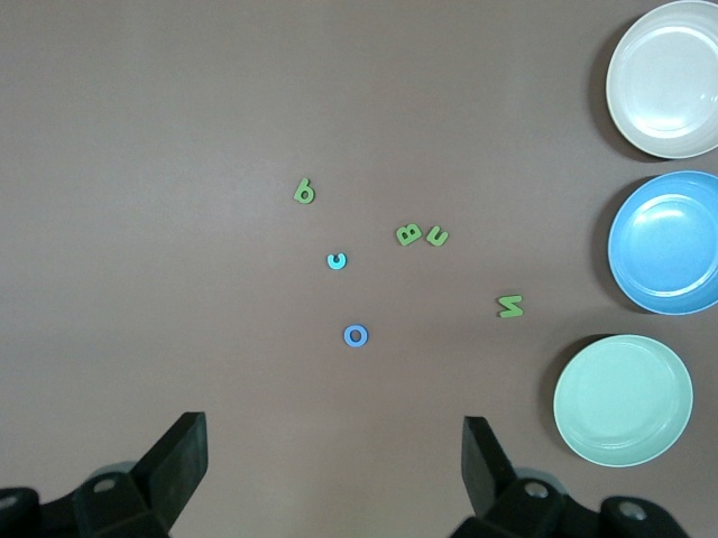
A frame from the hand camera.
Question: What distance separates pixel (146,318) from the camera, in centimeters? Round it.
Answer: About 63 centimeters.

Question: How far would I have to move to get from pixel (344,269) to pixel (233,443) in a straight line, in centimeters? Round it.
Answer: About 31 centimeters.

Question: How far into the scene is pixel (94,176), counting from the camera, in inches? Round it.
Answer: About 24 inches.

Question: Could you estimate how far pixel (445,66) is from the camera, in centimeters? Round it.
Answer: About 59 centimeters.

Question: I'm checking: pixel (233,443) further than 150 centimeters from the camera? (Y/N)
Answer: N.

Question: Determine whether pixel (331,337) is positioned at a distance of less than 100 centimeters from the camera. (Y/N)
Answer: Y.

